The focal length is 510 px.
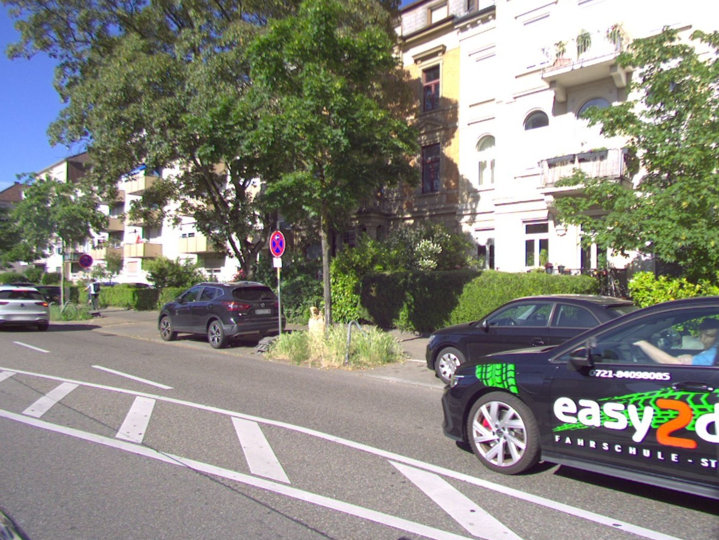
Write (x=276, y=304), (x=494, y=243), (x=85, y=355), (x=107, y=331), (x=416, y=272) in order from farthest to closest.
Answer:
(x=494, y=243) → (x=107, y=331) → (x=416, y=272) → (x=276, y=304) → (x=85, y=355)

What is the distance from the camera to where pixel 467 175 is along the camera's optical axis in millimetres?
22300

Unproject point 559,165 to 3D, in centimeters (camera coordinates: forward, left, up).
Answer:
(1645, -670, 338)

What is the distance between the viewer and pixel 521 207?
61.3 ft

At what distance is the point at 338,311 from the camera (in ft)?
55.0

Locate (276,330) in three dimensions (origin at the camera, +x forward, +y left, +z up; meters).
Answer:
(12.99, 2.06, -1.49)

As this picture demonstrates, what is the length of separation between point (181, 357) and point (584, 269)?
11665 millimetres

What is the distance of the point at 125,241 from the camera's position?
50.3 meters

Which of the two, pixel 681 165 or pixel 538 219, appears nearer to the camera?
pixel 681 165

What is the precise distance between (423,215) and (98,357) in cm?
1570

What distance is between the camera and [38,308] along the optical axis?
17.0 meters

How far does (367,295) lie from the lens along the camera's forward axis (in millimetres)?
15534

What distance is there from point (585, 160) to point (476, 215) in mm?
6538

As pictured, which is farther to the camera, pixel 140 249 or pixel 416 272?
pixel 140 249

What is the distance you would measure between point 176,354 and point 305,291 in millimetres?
6428

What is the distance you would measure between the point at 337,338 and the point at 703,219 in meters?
8.54

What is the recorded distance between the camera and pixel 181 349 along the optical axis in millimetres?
13494

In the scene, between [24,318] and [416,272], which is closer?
[416,272]

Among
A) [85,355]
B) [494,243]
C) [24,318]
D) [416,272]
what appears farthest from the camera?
[494,243]

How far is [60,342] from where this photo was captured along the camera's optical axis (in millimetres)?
15031

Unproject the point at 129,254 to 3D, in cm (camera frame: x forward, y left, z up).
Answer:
(4519, 1948, 127)

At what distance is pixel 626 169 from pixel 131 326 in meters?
18.8

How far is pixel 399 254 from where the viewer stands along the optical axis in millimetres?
17368
